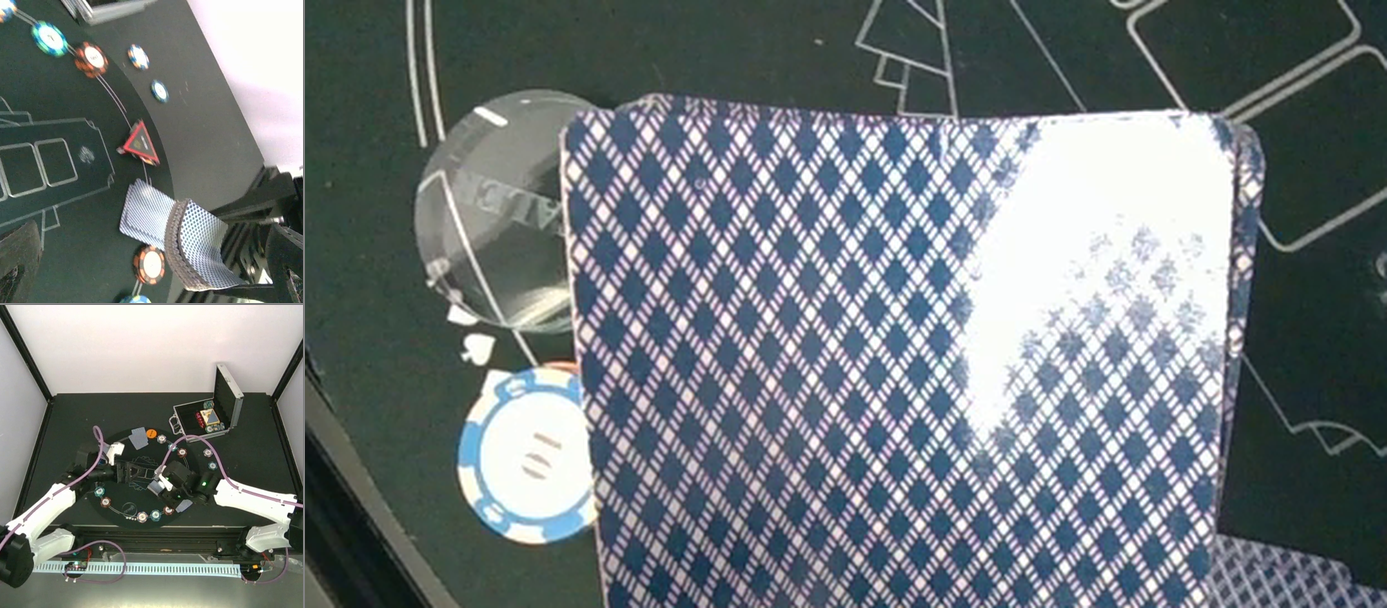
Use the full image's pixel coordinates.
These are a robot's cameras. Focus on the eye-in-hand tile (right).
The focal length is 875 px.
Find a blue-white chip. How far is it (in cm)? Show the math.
Position in the image: (527, 452)
Opposite edges: (515, 372), (532, 544)
Size in pixels = √((532 − 515)² + (544 − 372)²) = 173 px
Physical size ≈ 4.0 cm
Depth = focal length × physical size / size in pixels = 875 × 4.0 / 173 = 20.2 cm
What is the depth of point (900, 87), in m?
0.215
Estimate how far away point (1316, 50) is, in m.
0.205
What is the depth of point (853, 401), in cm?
7.4
